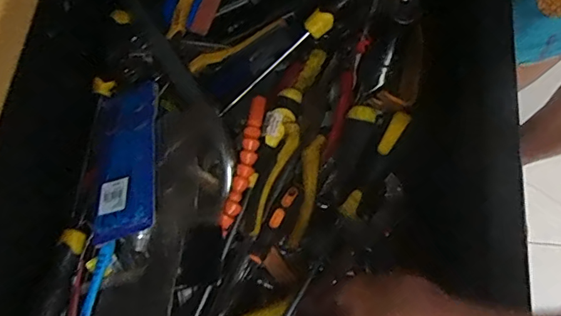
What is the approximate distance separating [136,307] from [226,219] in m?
0.124

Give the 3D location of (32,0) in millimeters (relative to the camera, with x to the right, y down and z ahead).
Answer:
(-146, -93, 286)

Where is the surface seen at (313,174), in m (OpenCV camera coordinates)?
(0.031, 0.016, 0.459)

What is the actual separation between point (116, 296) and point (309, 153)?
0.753 feet

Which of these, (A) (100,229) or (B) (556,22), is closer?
(A) (100,229)

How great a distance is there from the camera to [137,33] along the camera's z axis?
568mm

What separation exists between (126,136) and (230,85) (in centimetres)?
12.2

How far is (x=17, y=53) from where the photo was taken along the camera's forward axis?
0.913 ft

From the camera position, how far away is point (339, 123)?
18.45 inches

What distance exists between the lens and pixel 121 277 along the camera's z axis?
468 mm

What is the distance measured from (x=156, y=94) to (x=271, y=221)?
0.651 feet

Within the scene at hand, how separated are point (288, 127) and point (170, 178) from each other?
136 millimetres

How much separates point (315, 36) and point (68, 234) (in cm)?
31.3

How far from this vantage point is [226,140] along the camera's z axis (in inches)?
20.00

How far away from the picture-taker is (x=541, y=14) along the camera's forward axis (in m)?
0.504

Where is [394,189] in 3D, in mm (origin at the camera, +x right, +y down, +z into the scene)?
(108, 30, 459)

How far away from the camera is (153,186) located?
1.517 ft

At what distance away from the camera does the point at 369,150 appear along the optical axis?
48.0 cm

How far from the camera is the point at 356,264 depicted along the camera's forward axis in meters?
0.443

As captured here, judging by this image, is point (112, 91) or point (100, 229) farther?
point (112, 91)
